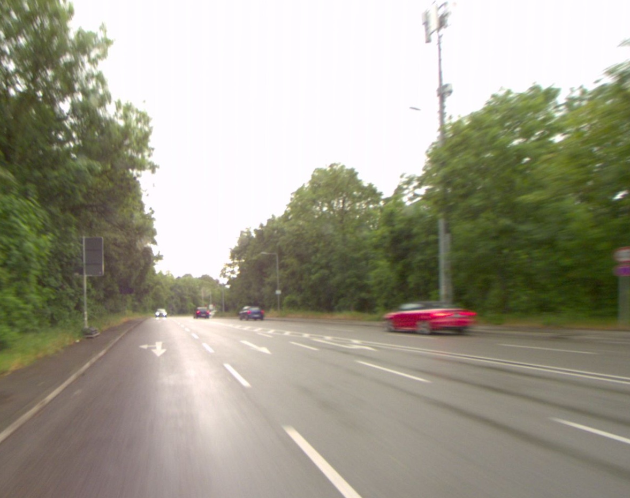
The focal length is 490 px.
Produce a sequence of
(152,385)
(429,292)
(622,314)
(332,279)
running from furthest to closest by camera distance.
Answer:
(332,279), (429,292), (622,314), (152,385)

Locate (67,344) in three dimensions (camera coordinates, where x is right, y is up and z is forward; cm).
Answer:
(-806, -307, 1434)

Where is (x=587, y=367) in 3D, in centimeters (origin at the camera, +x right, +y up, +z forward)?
(540, -257, 1201)

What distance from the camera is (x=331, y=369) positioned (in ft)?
36.9

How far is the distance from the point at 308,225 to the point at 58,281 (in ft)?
94.0

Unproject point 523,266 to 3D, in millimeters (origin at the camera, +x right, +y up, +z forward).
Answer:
(9111, -1013, 26423)

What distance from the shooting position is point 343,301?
46.2m

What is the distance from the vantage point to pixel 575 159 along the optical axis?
70.5 feet

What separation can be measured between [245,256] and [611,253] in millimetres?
58085

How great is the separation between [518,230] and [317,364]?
15333mm

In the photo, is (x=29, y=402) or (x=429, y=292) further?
(x=429, y=292)

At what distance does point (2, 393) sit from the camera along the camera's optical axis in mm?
7094

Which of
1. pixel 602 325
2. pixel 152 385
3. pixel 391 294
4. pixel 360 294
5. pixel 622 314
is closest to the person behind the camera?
pixel 152 385

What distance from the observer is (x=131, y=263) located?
3023 centimetres

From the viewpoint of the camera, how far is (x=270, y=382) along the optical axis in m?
9.32

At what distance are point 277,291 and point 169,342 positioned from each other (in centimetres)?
4370

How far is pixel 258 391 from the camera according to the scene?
8488mm

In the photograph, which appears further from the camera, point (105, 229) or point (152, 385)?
point (105, 229)

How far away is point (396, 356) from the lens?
13.9m

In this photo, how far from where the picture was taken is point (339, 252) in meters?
42.5

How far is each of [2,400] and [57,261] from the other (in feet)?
31.4

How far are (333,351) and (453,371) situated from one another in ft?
14.7

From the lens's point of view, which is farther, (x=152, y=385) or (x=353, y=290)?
(x=353, y=290)
